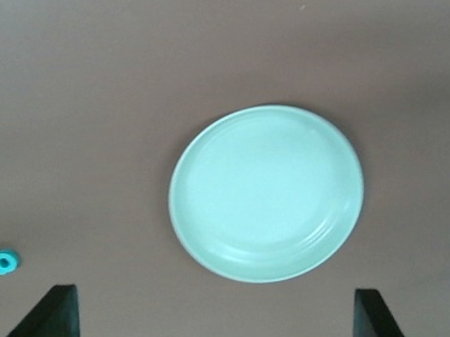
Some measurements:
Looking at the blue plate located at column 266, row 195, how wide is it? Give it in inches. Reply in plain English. The blue plate located at column 266, row 195 has a width of 7.8 inches.
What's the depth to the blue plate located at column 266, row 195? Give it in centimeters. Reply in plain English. The range from the camera to the blue plate located at column 266, row 195 is 50.1 centimeters.
